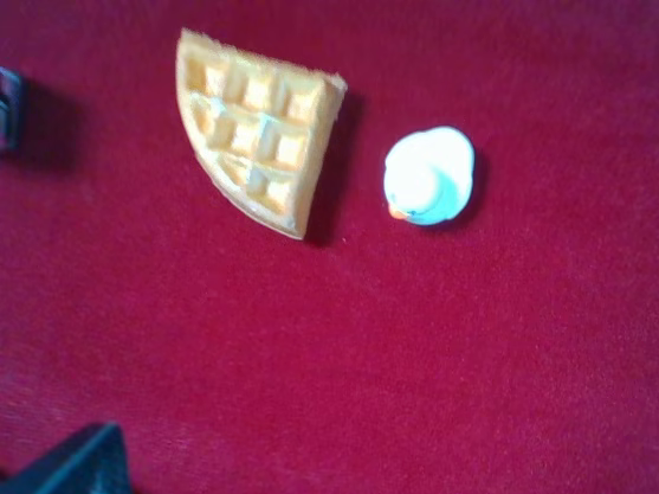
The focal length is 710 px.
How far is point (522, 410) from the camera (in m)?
0.383
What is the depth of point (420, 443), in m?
0.386
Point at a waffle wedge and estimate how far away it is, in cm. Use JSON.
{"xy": [257, 126], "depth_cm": 35.7}
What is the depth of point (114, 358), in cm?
39.3
